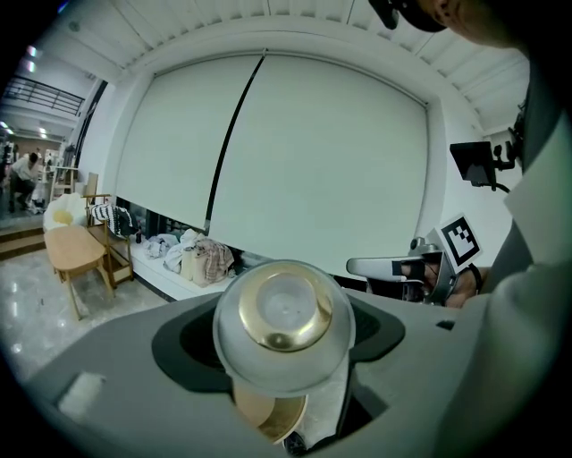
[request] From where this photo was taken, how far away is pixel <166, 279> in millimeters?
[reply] 921 mm
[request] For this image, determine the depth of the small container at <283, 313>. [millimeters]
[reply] 76 mm
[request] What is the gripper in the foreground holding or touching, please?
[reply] A round, whitish object with a gold-coloured ring
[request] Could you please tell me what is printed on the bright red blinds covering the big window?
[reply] The blinds are actually a pale off-white rather than red, and they look plain.
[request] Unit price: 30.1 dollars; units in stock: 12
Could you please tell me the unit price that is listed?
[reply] The listed unit price is 30.1 dollars.
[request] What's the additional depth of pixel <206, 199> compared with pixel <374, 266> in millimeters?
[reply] 839 mm
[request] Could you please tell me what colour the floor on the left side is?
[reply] The floor on the left is a light grey.
